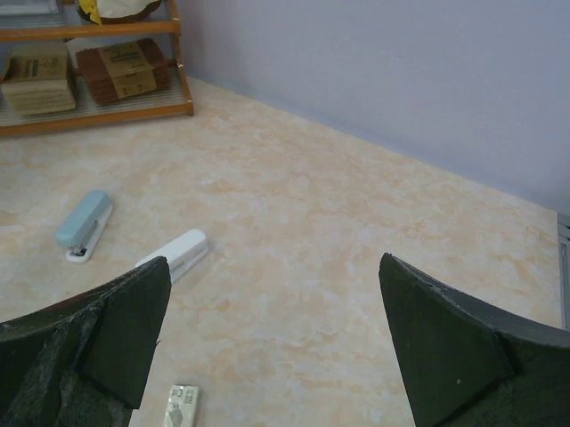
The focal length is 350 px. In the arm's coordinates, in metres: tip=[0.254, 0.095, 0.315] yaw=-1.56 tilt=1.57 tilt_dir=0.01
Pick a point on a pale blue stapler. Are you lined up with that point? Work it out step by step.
Pale blue stapler: pixel (77, 235)
Going straight down, the gripper lands at: (254, 412)
Offset right in the image ≈ -0.239 m
Offset up in the image ≈ 0.188 m
Image right, in the arm's axes = (cos(yaw), sin(yaw)) = (cos(-1.56), sin(-1.56)) = (0.011, -1.000)
Image up, in the arm's axes = (-sin(yaw), cos(yaw)) = (1.000, 0.011)
Move = offset right × image right + offset up × image up = -0.239 × (0.011, -1.000) + 0.188 × (1.000, 0.011) = (0.185, 0.241) m
Target = tip + move = (0.254, 0.095) + (0.185, 0.241) = (0.439, 0.336) m
Distance to move = √(0.185² + 0.241²) = 0.304 m
Lined up (within 0.02 m)? 0.304 ≥ 0.02, so no
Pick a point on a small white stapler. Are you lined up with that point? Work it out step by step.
Small white stapler: pixel (187, 249)
Going straight down, the gripper lands at: (254, 412)
Offset right in the image ≈ -0.098 m
Offset up in the image ≈ 0.179 m
Image right, in the arm's axes = (cos(yaw), sin(yaw)) = (cos(-1.56), sin(-1.56)) = (0.011, -1.000)
Image up, in the arm's axes = (-sin(yaw), cos(yaw)) = (1.000, 0.011)
Move = offset right × image right + offset up × image up = -0.098 × (0.011, -1.000) + 0.179 × (1.000, 0.011) = (0.178, 0.100) m
Target = tip + move = (0.254, 0.095) + (0.178, 0.100) = (0.432, 0.195) m
Distance to move = √(0.178² + 0.100²) = 0.204 m
Lined up (within 0.02 m)? 0.204 ≥ 0.02, so no
